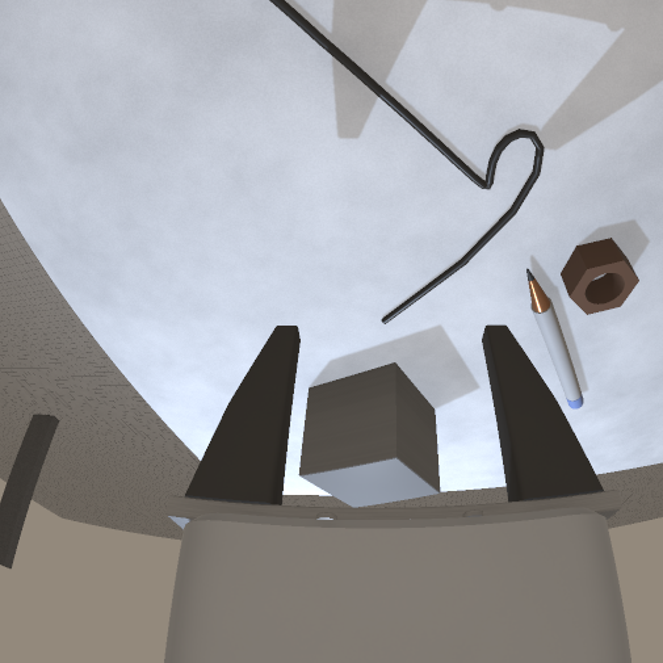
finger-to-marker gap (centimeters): 12.4
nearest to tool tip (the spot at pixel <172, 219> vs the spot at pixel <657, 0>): spot at pixel <172, 219>
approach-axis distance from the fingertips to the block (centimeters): 1.6
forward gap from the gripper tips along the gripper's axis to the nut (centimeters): 5.4
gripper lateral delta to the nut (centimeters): 11.0 right
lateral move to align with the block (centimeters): 0.8 left
